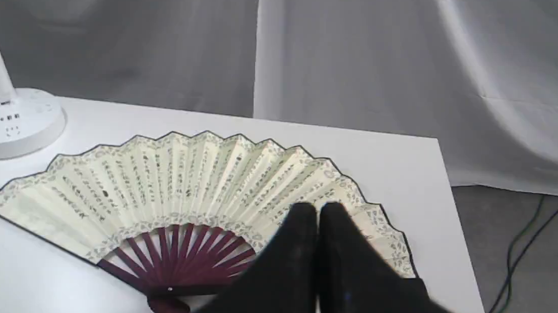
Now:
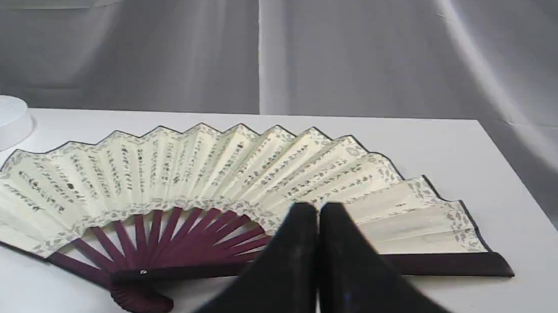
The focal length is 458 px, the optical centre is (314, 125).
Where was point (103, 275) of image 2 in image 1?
[140, 282]
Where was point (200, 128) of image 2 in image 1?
[206, 137]
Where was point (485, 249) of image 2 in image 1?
[413, 274]
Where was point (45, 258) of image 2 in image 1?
[95, 264]
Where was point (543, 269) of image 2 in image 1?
[450, 295]
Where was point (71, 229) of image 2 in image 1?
[111, 238]
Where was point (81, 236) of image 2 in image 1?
[120, 245]
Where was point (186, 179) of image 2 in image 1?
[196, 194]
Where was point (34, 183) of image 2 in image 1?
[77, 191]
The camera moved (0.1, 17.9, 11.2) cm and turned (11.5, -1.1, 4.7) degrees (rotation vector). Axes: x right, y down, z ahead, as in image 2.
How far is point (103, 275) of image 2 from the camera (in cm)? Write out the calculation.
Same point in image 1: (140, 282)
Lens distortion: small
With the camera's turn undone = (140, 282) rotated by (-11.5, 1.1, -4.7) degrees = (152, 408)
Disparity in y = 408 − 275 = 133 px
Pixels from centre = 408 − 125 = 283 px
Depth = (focal length × move down − pixels from centre × move ahead) / disparity = (458 × 17.9 − 283 × 11.2) / 133 = (8198.2 − 3169.6) / 133 = 5028.6 / 133 = 37.8 cm
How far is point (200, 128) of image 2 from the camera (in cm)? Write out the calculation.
Same point in image 1: (206, 137)
Lens distortion: small
With the camera's turn undone = (206, 137) rotated by (-11.5, 1.1, -4.7) degrees = (218, 239)
Disparity in y = 239 − 128 = 111 px
Pixels from centre = 239 − 125 = 114 px
Depth = (focal length × move down − pixels from centre × move ahead) / disparity = (458 × 17.9 − 114 × 11.2) / 111 = (8198.2 − 1276.8) / 111 = 6921.4 / 111 = 62.4 cm
